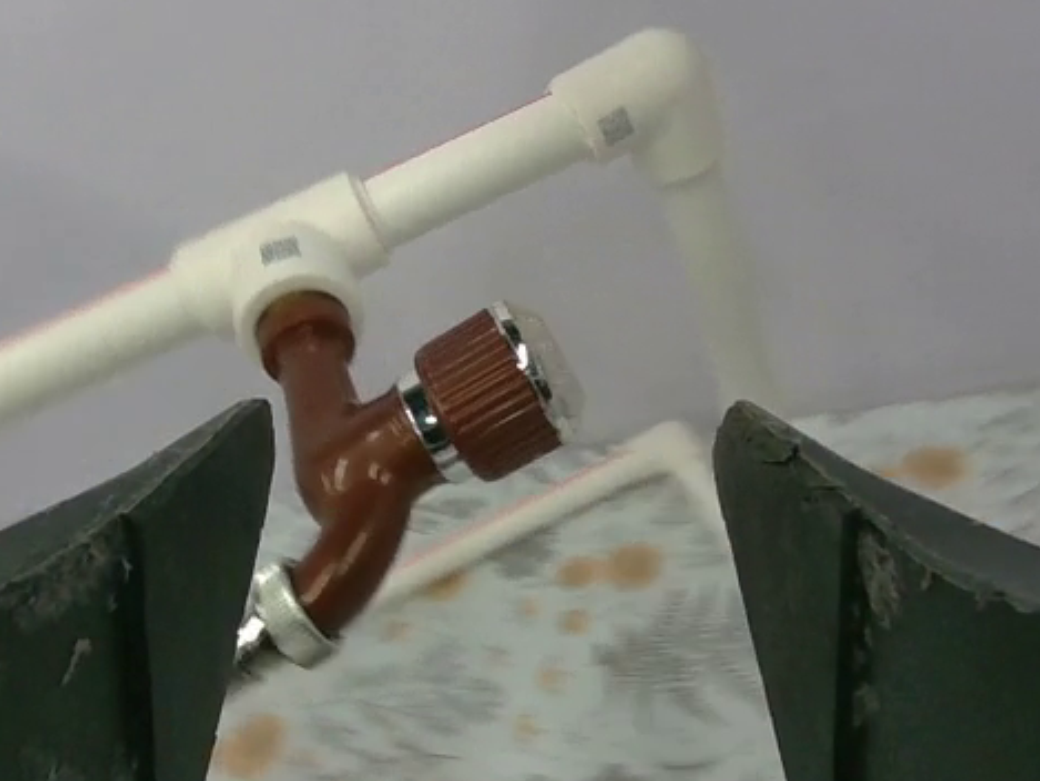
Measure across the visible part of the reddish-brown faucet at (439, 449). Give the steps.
Physical size ≈ 6.4 cm
Opposite edges: (295, 468), (565, 433)
Size in pixels = √((565 − 295)² + (468 − 433)²) = 272 px
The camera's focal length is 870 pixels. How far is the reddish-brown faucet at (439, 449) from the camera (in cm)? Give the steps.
Distance = focal length × physical size ÷ size in pixels = 870 × 6.4 ÷ 272 = 20.5 cm
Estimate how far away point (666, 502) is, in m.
0.638
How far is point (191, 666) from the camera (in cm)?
11.0
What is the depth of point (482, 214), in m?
0.601
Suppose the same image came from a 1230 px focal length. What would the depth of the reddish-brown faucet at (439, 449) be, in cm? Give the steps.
Distance = focal length × physical size ÷ size in pixels = 1230 × 6.4 ÷ 272 = 28.9 cm
